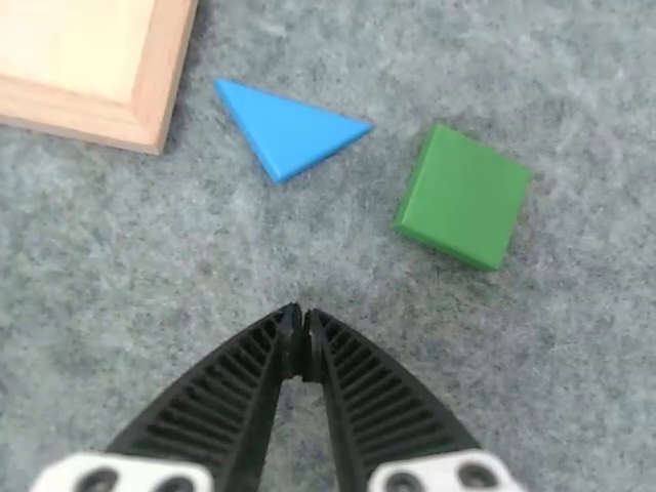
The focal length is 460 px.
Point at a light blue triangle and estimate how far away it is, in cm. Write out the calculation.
Position in the image: (290, 133)
Endpoints: (270, 178), (294, 100)
Span in the image = sqrt((294 - 270)^2 + (178 - 100)^2) = 82 px
Actual span ≈ 2.5 cm
Depth = focal length * actual span / span in the image = 460 * 2.5 / 82 = 14.0 cm
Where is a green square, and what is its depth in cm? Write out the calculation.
Position in the image: (463, 199)
Endpoints: (412, 177), (516, 219)
Span in the image = sqrt((516 - 412)^2 + (219 - 177)^2) = 112 px
Actual span ≈ 3.6 cm
Depth = focal length * actual span / span in the image = 460 * 3.6 / 112 = 14.8 cm
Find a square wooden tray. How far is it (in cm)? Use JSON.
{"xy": [89, 67], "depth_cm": 13.3}
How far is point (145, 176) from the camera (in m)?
0.135
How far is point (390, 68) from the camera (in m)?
0.156
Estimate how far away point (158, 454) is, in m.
0.077
